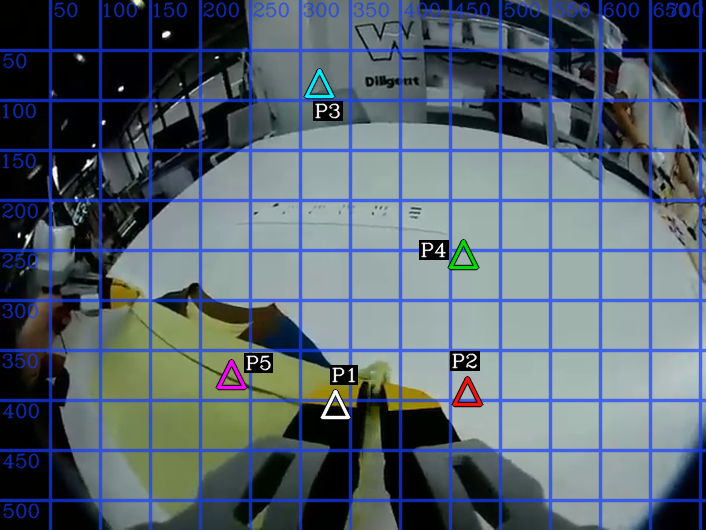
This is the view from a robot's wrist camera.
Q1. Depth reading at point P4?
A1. Approximately 0.215 m.

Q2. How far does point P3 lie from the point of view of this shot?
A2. Approximately 1.615 m.

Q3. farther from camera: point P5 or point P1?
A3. Point P5.

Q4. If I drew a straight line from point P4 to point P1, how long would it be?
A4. Approximately 0.186 m.

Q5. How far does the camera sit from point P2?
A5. Approximately 0.131 m.

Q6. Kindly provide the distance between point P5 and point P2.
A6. Approximately 0.162 m.

